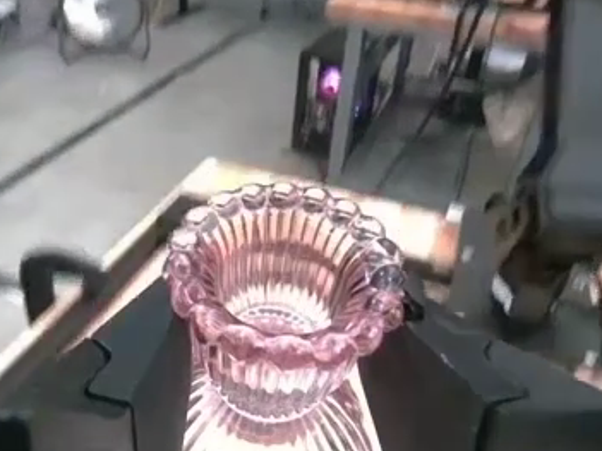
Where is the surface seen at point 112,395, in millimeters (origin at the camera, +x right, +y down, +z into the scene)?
(-21, 19, 59)

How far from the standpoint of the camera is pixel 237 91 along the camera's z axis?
3.339 meters

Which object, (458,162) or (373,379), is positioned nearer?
(373,379)

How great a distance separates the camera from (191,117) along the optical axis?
2.979 metres

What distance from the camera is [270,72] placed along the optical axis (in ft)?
11.937

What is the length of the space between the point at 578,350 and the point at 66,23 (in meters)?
3.511

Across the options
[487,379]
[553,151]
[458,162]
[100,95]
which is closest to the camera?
[487,379]

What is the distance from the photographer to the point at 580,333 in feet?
1.704

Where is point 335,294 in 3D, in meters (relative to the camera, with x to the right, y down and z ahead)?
(0.006, 0.013, 0.107)

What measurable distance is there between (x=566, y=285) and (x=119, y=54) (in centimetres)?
375.9

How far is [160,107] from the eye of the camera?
3.062 m

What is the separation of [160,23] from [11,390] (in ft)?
13.592

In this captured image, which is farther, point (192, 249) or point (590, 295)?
point (590, 295)

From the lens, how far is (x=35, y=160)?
2470 mm

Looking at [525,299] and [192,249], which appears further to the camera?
[525,299]

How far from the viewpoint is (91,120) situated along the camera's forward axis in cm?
284.6

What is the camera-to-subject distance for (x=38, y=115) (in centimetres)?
286.2

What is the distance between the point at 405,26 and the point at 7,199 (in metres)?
1.694

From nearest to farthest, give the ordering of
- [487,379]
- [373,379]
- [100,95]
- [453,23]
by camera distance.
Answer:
[487,379] < [373,379] < [453,23] < [100,95]

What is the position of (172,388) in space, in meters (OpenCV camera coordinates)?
(-0.019, 0.023, 0.079)

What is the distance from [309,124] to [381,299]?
236.8 centimetres

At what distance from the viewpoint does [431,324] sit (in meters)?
0.082
